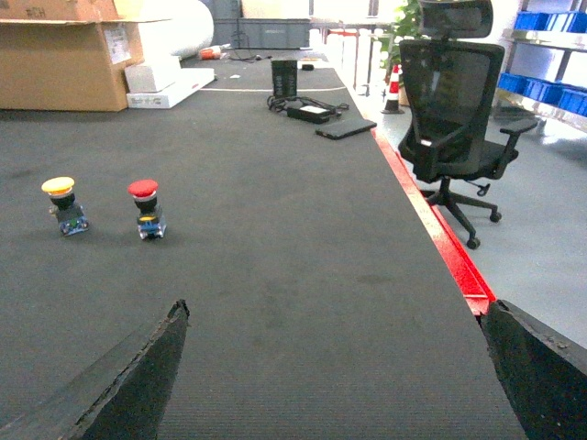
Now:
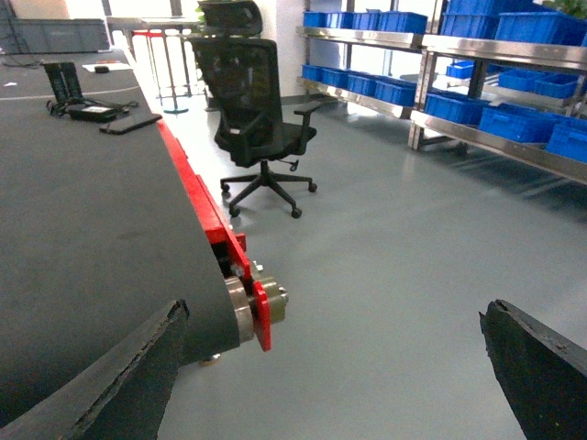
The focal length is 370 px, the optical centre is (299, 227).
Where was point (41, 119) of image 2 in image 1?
[262, 114]
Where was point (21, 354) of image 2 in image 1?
[273, 423]
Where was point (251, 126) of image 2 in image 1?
[447, 139]
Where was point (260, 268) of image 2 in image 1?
hidden
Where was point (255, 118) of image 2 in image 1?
[453, 131]
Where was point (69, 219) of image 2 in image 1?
[301, 238]
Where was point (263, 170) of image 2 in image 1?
[443, 187]
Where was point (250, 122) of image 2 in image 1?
[446, 135]
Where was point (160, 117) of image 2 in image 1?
[375, 125]
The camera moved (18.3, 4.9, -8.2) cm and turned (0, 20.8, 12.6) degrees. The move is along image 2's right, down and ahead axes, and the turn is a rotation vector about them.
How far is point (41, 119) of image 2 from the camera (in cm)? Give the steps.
In image 1: (262, 114)
Lens distortion: small
Corrected for the turn = (262, 114) rotated by (0, -20.8, -12.6) degrees = (87, 128)
Shift in x = 87 - 41 = 46 px
Pixels from centre = 87 - 299 = -212 px
Depth = (focal length * move right - pixels from centre * move ahead) / shift = (370 * 18.3 - (-212) * (-8.2)) / 46 = (6771 - 1738.4) / 46 = 5032.6 / 46 = 109.4 cm
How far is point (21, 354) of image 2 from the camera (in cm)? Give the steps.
In image 1: (273, 423)
Lens distortion: small
Corrected for the turn = (273, 423) rotated by (0, -20.8, -12.6) degrees = (179, 454)
Shift in x = 179 - 21 = 158 px
Pixels from centre = 179 - 299 = -120 px
Depth = (focal length * move right - pixels from centre * move ahead) / shift = (370 * 18.3 - (-120) * (-8.2)) / 158 = (6771 - 984) / 158 = 5787 / 158 = 36.6 cm
